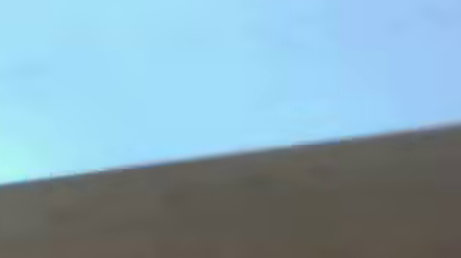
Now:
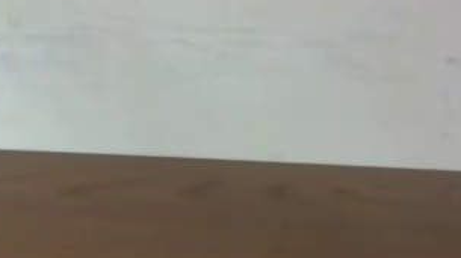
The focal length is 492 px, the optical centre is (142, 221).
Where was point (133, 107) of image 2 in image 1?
[102, 123]
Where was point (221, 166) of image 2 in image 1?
[197, 164]
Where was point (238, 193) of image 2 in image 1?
[216, 189]
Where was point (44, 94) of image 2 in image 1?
[15, 126]
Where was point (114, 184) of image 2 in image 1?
[96, 202]
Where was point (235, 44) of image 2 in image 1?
[187, 46]
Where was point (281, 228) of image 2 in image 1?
[261, 217]
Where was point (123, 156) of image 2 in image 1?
[101, 171]
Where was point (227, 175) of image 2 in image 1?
[203, 173]
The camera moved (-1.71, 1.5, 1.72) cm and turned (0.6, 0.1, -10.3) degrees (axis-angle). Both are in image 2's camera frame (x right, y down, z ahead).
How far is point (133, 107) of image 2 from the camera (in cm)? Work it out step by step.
Match in image 1: (102, 123)
Lens distortion: small
With the camera's turn undone = (102, 123) rotated by (-0.6, -0.1, 10.3) degrees = (119, 123)
Disparity in y = 123 - 107 = 16 px
Pixels from centre = 123 - 221 = -98 px
Depth = (focal length × move down - pixels from centre × move ahead) / disparity = (492 × 1.5 - (-98) × 1.72) / 16 = (738 - (-168.56)) / 16 = 906.56 / 16 = 56.7 cm
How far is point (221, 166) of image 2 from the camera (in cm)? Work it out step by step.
Match in image 1: (197, 164)
Lens distortion: small
With the camera's turn undone = (197, 164) rotated by (-0.6, -0.1, 10.3) degrees = (205, 180)
Disparity in x = 205 - 221 = -16 px
Pixels from centre = 205 - 142 = 63 px
Depth = (focal length × move right - pixels from centre × move ahead) / disparity = (492 × (-1.71) - 63 × 1.72) / (-16) = (-841.32 - 108.36) / (-16) = -949.68 / (-16) = 59.4 cm
